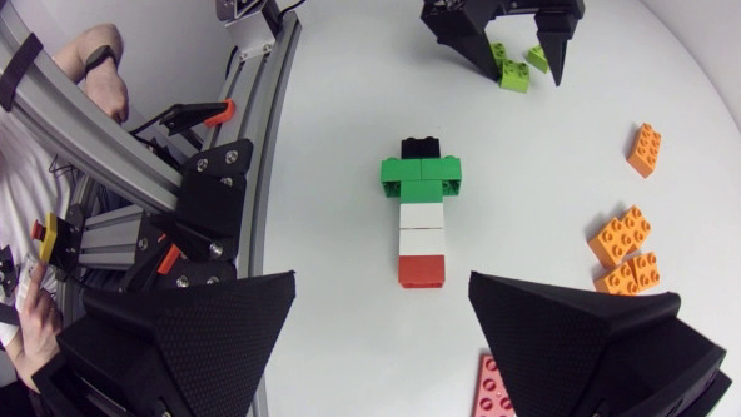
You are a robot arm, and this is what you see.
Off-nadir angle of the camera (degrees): 25
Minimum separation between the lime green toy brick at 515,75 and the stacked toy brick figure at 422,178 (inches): 5
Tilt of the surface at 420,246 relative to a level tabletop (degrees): 1
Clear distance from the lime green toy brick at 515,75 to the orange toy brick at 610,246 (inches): 6
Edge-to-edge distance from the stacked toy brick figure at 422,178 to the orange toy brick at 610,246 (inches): 5
